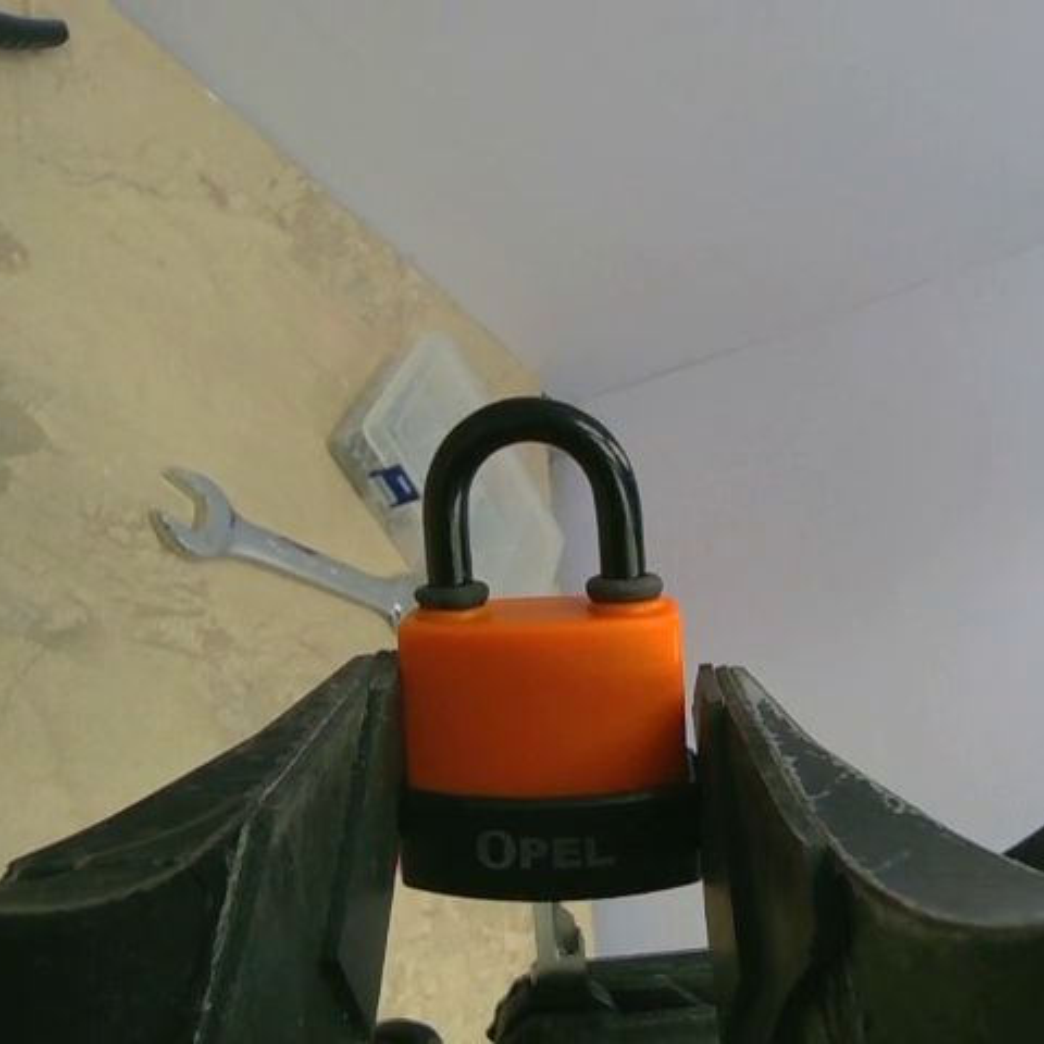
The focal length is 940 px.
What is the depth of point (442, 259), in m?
0.737
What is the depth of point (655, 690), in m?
0.128
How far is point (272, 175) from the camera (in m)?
0.594
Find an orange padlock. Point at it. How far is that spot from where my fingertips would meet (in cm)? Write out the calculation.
Where the fingertips would meet: at (555, 683), depth: about 14.8 cm
Orange padlock: at (538, 694), depth: about 12.7 cm
Forward = object depth - fingertip depth = 12.7 - 14.8 = -2.1 cm
Right of the fingertips: about -0.1 cm
Down from the fingertips: about -0.2 cm
Total distance = sqrt(forward^2 + right^2 + down^2) = sqrt((-2.1)^2 + (-0.1)^2 + (-0.2)^2) = 2.1 cm
